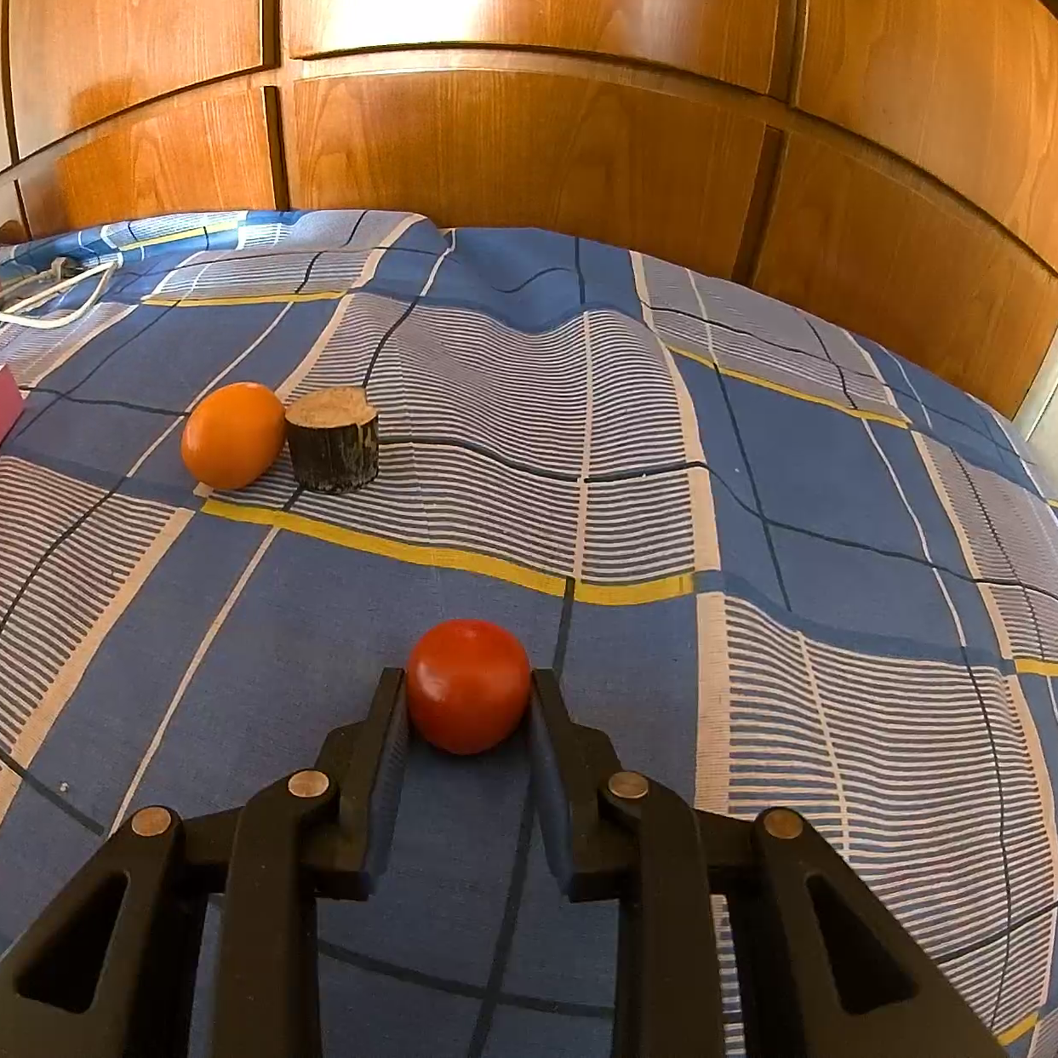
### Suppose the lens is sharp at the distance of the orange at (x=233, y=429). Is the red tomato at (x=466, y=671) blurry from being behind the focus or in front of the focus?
in front of the focus

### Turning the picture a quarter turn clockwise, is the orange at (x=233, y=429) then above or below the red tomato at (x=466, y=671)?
above

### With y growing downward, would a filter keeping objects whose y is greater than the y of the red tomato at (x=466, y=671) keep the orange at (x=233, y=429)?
no

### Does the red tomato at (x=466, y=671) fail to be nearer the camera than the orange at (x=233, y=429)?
no

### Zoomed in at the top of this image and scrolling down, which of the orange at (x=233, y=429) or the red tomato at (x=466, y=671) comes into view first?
the orange

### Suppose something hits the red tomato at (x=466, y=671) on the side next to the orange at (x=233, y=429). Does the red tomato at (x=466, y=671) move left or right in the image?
right

